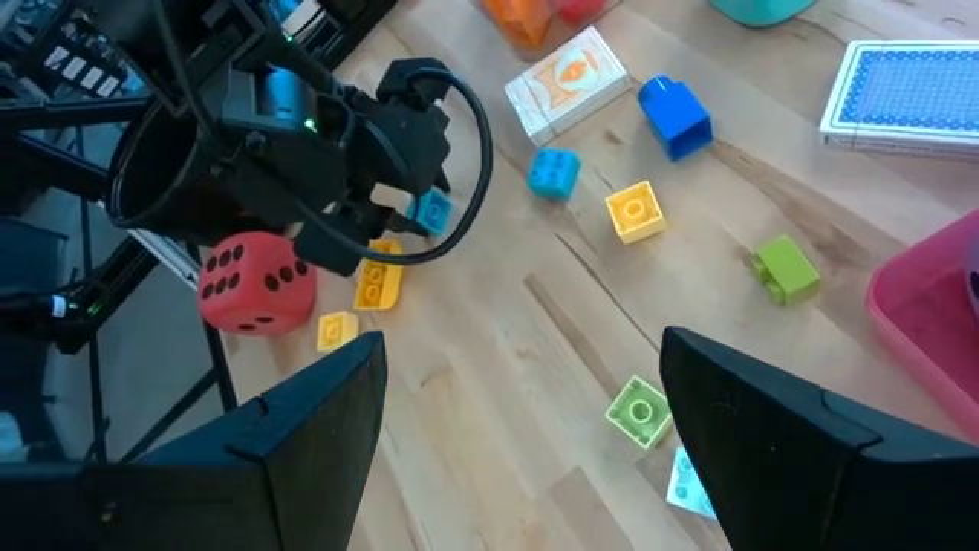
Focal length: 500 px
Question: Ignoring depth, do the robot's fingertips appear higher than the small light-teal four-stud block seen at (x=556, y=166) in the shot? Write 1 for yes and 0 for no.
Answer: 0.

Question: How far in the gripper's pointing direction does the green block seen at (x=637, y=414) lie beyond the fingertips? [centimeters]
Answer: That'd be 16.1 centimeters.

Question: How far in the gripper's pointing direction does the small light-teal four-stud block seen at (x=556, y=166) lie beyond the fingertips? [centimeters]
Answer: That'd be 30.0 centimeters.

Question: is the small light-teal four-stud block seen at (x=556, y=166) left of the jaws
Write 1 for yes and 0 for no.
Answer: 0

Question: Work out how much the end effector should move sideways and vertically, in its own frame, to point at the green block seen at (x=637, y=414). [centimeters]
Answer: Move the gripper 8.2 centimeters to the right and 13.4 centimeters down.

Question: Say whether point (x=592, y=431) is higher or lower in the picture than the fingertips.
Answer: Point (x=592, y=431) is lower in the picture.

